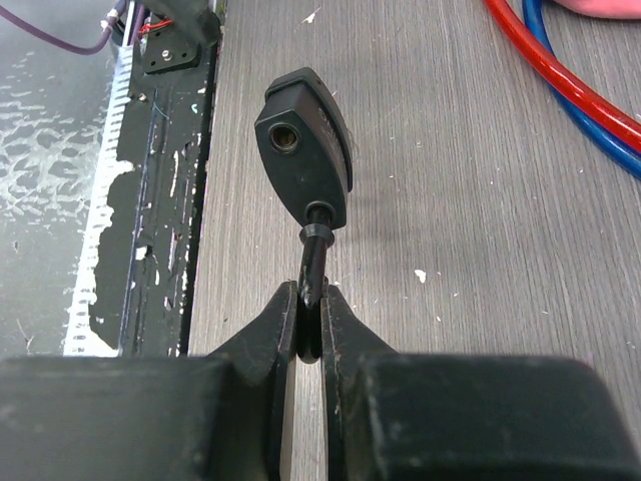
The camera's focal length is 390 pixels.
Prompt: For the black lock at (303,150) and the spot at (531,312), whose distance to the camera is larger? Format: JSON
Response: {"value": "spot at (531,312)"}

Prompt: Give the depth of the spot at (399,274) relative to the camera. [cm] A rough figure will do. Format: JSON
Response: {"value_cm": 29}

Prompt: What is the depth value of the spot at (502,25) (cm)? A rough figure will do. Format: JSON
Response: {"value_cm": 30}

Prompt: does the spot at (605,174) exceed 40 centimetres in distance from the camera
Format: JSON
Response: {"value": false}

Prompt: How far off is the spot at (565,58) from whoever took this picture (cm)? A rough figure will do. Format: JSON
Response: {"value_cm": 30}

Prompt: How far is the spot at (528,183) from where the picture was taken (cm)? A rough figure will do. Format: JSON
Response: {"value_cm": 28}

